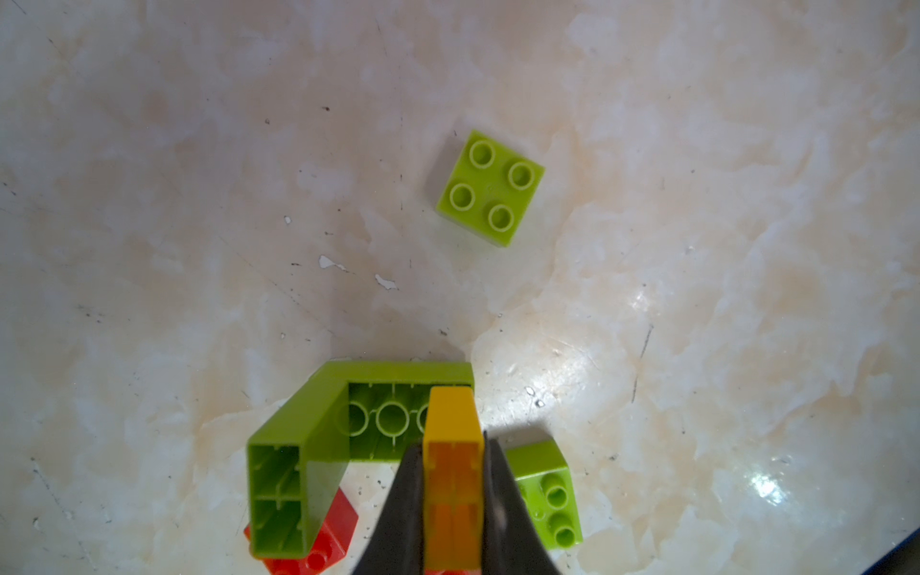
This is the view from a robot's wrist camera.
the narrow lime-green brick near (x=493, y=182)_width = 3.1 cm
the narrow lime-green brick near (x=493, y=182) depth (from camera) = 12.3 cm
